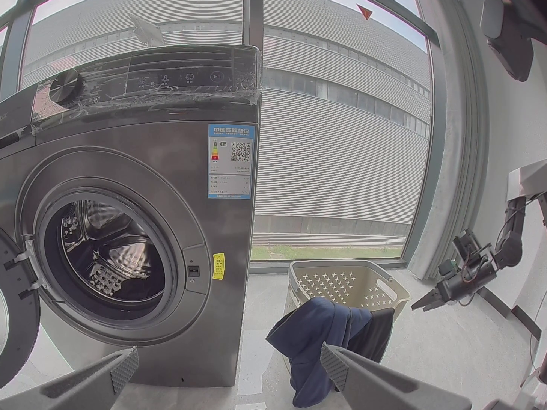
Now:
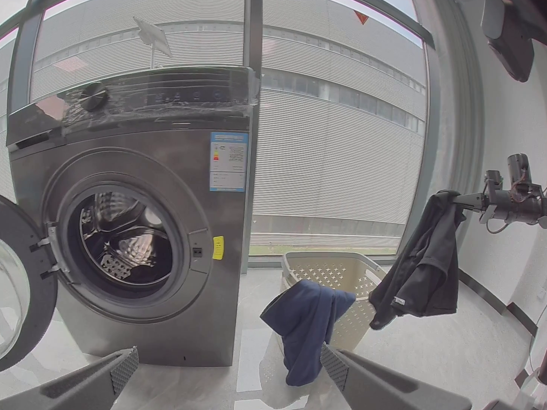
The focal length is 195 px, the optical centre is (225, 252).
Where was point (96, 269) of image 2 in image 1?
[82, 285]
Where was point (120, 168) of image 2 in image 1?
[98, 171]
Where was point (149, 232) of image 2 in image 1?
[141, 240]
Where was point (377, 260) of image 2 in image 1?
[383, 265]
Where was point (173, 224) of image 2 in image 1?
[163, 237]
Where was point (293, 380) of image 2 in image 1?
[300, 402]
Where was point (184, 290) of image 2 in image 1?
[179, 312]
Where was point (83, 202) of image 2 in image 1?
[60, 212]
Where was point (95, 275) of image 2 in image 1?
[80, 292]
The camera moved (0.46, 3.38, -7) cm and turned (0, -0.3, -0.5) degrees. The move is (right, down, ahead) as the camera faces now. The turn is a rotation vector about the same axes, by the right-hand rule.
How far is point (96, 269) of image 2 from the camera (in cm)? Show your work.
Same point in image 1: (82, 285)
Lens distortion: too large to triangulate
Depth ≈ 51.2 cm
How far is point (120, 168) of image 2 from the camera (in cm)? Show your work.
Same point in image 1: (98, 171)
Lens distortion: too large to triangulate
Depth ≈ 34.3 cm
